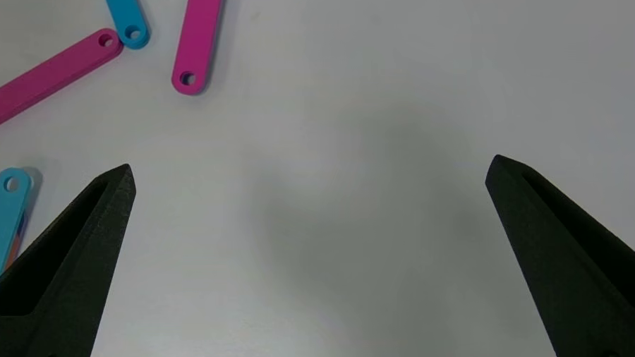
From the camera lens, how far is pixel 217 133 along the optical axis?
0.275 m

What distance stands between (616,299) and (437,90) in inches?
8.66

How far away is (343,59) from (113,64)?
0.477ft

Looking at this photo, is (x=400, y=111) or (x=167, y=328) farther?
(x=400, y=111)

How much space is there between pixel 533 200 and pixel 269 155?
0.608ft

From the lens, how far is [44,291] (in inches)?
3.06

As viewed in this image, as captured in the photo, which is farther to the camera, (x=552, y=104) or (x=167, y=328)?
(x=552, y=104)

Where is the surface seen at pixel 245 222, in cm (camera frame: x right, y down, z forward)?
(-4.2, 2.6, 26.3)

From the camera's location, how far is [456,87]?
0.289m

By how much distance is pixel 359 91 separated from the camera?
0.937 feet

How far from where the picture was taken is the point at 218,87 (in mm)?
283

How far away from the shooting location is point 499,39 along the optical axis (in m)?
0.298

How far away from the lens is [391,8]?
0.300 metres

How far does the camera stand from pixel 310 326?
0.251 metres

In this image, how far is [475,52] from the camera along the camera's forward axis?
0.295 metres

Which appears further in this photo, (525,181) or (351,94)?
(351,94)

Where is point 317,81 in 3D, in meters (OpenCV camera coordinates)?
(-0.001, -0.059, 0.286)

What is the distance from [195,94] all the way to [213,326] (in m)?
0.135

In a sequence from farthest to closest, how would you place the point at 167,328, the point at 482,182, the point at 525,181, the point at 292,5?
1. the point at 292,5
2. the point at 482,182
3. the point at 167,328
4. the point at 525,181

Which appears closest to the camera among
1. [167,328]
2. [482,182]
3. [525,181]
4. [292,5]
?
[525,181]

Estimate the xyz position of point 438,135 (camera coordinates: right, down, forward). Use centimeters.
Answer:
(7.1, -2.6, 28.1)

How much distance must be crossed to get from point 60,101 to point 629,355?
0.986 feet

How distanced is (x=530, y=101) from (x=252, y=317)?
0.208 m
